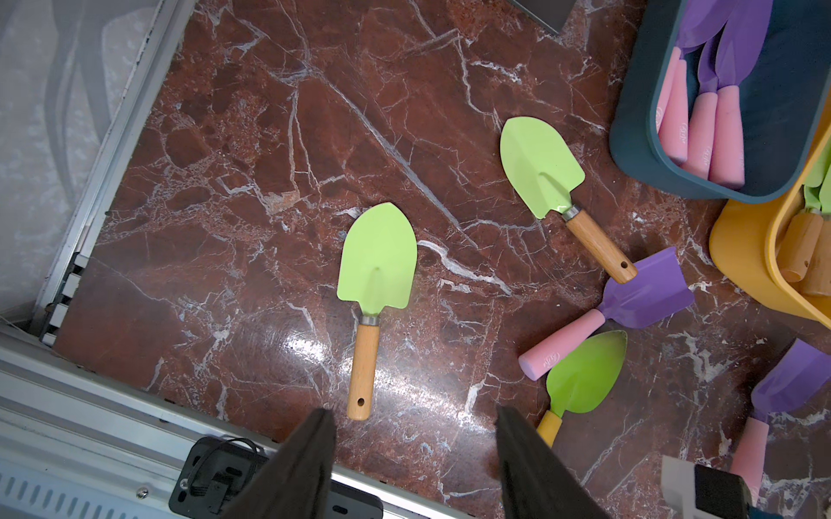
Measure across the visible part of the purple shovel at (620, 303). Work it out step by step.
True size ≈ 18.0 cm
Opposite edges: (536, 344), (682, 274)
Size in the image = √((682 − 536)² + (344 − 274)²) = 162 px
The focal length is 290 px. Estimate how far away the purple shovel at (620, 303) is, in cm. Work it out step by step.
Distance = focal length × true size / size in the image = 290 × 18.0 / 162 = 32.2 cm
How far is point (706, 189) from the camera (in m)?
0.264
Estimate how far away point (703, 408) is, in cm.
35.2
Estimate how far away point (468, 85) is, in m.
0.294
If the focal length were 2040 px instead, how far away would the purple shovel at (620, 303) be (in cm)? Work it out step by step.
Distance = focal length × true size / size in the image = 2040 × 18.0 / 162 = 226.7 cm
